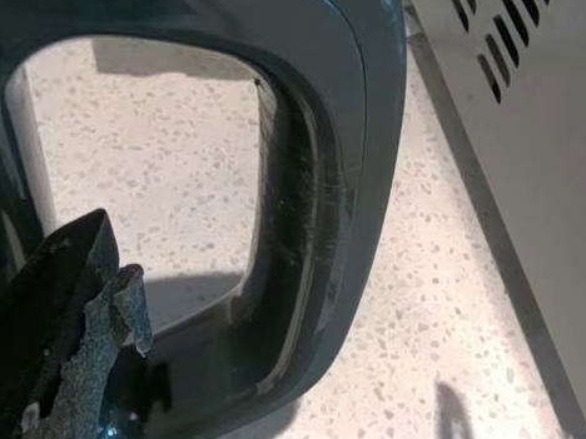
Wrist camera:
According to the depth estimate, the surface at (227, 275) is 31 centimeters from the camera.
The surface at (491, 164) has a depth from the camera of 32 centimeters.
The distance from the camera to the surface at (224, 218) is 33 centimeters.
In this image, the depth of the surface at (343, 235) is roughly 13 centimeters.
